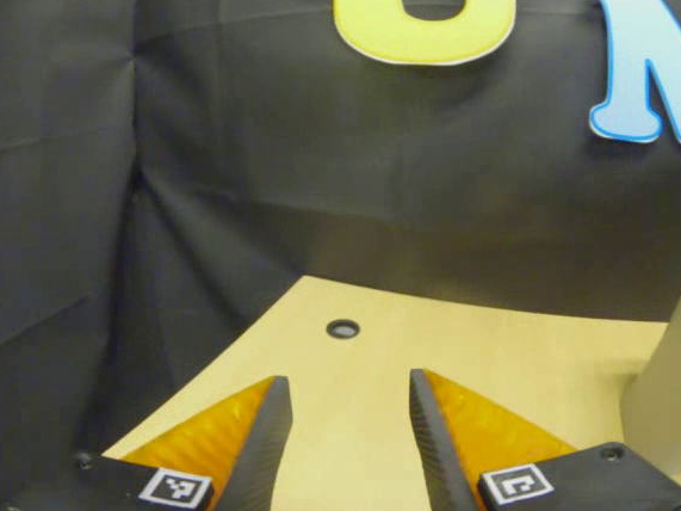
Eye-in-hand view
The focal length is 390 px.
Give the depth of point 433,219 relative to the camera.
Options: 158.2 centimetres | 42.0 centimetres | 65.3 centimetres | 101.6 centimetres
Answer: 65.3 centimetres
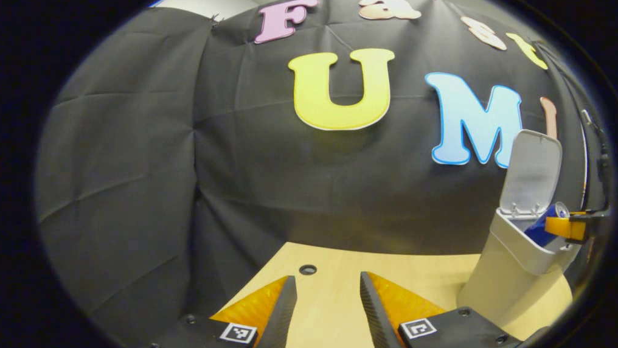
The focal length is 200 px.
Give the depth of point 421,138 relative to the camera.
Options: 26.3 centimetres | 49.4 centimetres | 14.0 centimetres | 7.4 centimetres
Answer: 49.4 centimetres
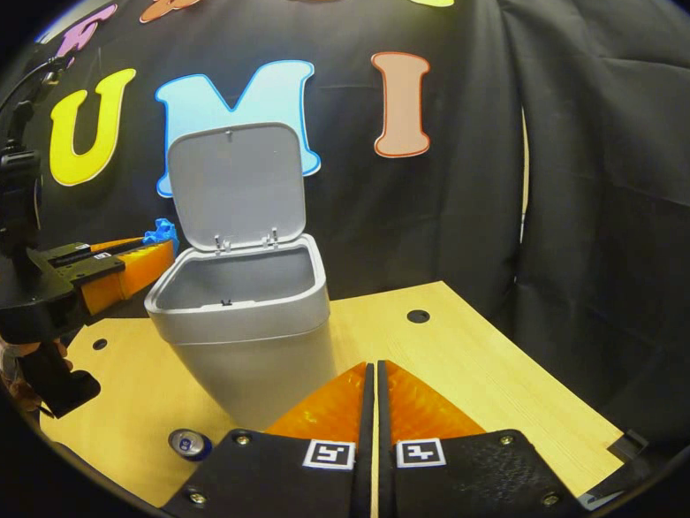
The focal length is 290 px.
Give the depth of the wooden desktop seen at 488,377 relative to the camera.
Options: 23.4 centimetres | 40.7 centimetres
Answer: 40.7 centimetres
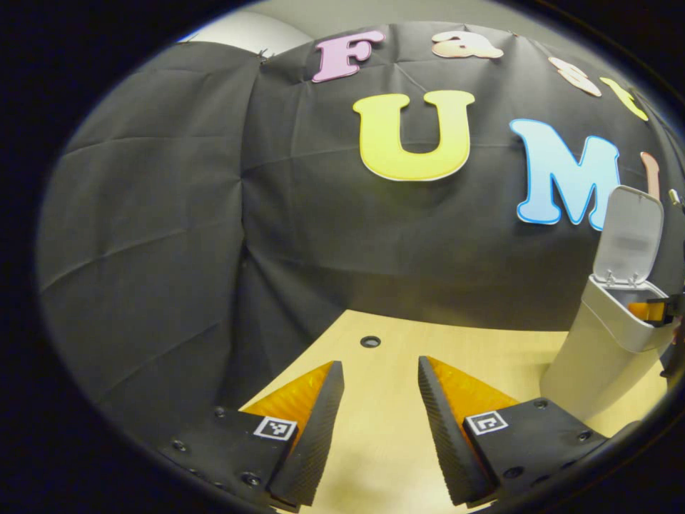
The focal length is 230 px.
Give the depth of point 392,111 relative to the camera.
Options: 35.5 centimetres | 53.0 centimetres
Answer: 53.0 centimetres
